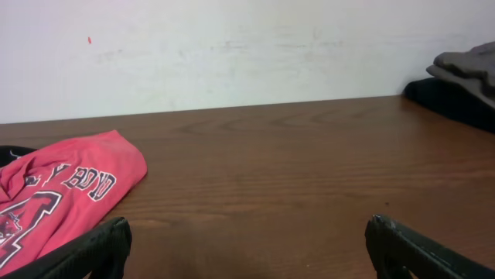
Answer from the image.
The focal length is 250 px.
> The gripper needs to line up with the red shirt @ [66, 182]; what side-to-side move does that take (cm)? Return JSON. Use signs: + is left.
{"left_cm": 26.0}
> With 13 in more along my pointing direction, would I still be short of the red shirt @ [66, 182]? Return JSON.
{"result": false}
